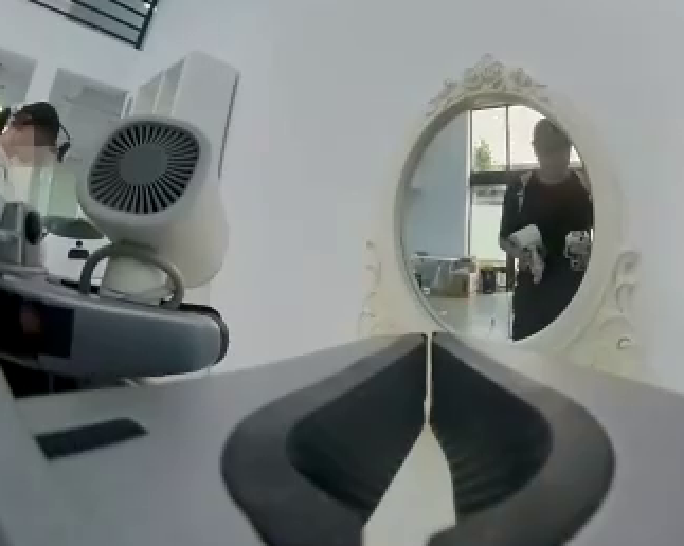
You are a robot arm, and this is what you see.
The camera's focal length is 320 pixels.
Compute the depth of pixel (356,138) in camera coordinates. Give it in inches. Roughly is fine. The depth is 34 in.
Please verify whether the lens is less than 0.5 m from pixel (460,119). no
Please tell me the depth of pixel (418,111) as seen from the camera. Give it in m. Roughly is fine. Estimated at 0.72 m.
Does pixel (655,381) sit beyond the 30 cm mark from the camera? yes
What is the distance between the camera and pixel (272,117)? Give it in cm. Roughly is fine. The camera is 114 cm from pixel (272,117).
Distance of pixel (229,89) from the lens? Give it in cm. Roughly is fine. About 135 cm from the camera.
